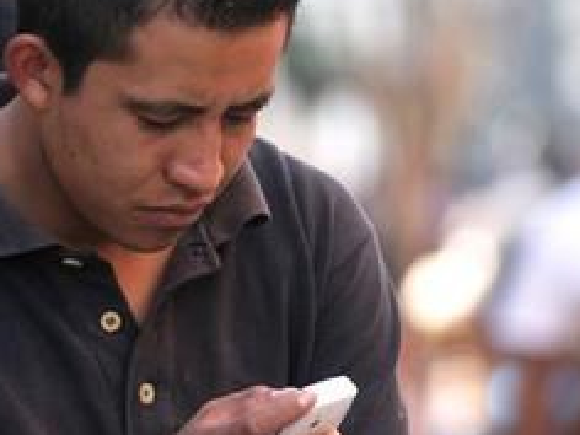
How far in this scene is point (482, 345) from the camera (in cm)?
2049

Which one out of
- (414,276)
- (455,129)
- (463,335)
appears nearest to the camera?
(463,335)

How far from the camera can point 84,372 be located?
268 inches

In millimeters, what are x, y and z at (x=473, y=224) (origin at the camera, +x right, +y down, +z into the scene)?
(1659, 67, 61687)

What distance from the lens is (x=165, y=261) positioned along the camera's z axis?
22.9 feet

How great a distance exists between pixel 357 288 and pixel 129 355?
39 centimetres

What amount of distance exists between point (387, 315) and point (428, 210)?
1681 inches

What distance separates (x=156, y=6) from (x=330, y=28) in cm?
6259

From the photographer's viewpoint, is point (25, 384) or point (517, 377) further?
point (517, 377)

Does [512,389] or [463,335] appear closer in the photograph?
[512,389]

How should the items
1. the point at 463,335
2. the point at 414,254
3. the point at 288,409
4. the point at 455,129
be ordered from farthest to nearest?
1. the point at 455,129
2. the point at 414,254
3. the point at 463,335
4. the point at 288,409

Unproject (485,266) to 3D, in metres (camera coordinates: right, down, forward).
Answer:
(0.69, 0.17, 24.17)

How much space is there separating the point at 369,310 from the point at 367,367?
7 cm

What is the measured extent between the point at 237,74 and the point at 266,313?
1.77 feet

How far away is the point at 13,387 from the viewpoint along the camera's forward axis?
6.76 metres

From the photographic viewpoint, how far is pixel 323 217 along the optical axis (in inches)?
285

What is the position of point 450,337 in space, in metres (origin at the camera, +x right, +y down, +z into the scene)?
(0.59, 0.44, 25.01)

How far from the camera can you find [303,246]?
713cm

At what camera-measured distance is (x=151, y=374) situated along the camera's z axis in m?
6.86

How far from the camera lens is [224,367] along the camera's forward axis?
6983 mm

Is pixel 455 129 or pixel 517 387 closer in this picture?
pixel 517 387

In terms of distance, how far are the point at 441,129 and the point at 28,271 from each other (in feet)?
151

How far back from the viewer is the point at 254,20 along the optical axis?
6615 millimetres
